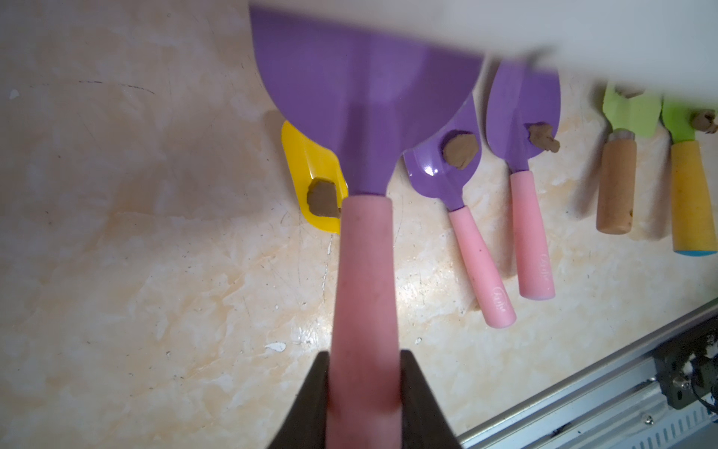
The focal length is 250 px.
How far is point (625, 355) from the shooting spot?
0.28 meters

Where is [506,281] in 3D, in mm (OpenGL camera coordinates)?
(139, -54, -244)

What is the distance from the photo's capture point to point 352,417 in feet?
0.21

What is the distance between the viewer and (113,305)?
7.67 inches

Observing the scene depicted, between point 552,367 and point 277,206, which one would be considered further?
point 552,367

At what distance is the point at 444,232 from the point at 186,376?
0.813 ft

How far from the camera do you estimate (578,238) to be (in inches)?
9.92

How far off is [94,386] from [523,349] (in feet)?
1.24

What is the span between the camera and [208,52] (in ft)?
0.61

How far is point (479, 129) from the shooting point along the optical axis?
224 millimetres

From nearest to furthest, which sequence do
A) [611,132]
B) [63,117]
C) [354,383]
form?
[354,383] < [63,117] < [611,132]

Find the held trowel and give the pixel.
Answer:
(365, 97)

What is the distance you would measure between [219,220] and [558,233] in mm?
310

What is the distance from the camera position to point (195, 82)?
0.618 ft

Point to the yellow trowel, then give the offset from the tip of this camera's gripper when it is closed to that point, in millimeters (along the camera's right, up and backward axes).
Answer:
(314,175), offset (-38, 85, -102)

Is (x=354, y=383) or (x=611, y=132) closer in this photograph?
(x=354, y=383)

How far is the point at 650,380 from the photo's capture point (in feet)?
0.94

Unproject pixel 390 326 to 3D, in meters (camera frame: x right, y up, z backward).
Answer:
(0.008, -0.030, -0.077)

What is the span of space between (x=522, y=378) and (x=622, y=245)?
0.17 m
